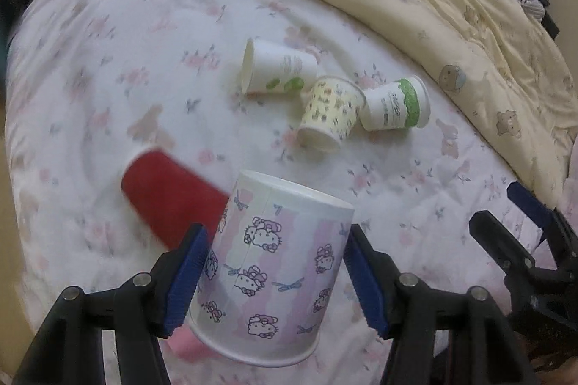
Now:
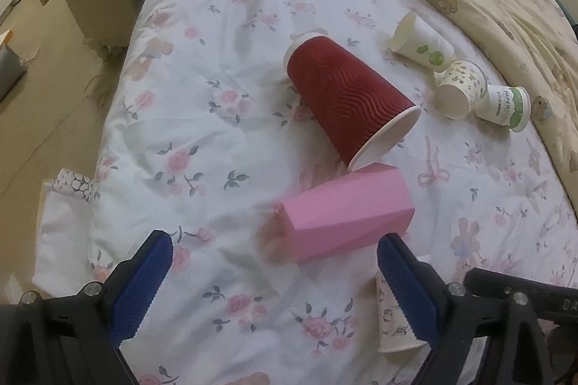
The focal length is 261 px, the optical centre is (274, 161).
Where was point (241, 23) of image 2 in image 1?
[81, 135]
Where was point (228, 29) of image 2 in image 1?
[72, 150]
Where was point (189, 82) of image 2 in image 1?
[63, 230]
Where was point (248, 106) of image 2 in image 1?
[114, 236]
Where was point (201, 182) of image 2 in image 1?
hidden
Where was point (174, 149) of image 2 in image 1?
hidden
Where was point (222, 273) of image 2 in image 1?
hidden
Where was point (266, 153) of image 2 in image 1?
hidden
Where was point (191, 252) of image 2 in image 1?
hidden
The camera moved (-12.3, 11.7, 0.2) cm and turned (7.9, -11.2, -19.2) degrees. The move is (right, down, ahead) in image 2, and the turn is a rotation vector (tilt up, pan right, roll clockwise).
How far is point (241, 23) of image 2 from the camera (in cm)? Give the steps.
Same point in image 1: (81, 135)
Lens distortion: too large to triangulate
Depth ≈ 30.1 cm
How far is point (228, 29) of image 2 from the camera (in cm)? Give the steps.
Same point in image 1: (72, 150)
Lens distortion: too large to triangulate
Depth ≈ 29.1 cm
